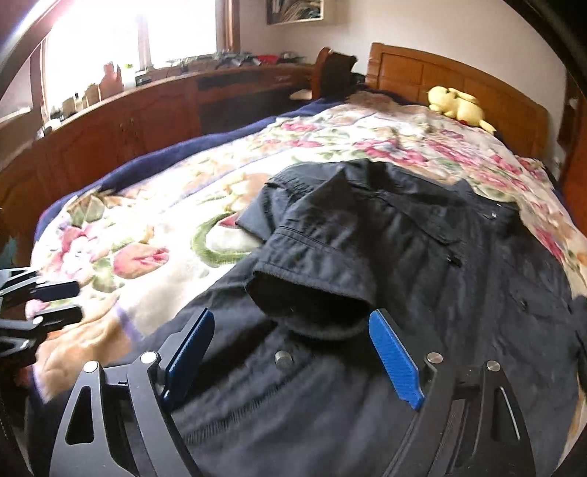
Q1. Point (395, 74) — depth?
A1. 1212 millimetres

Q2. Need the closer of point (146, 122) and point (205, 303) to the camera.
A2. point (205, 303)

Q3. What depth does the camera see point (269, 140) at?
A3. 614 millimetres

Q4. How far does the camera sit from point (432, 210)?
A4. 326 millimetres

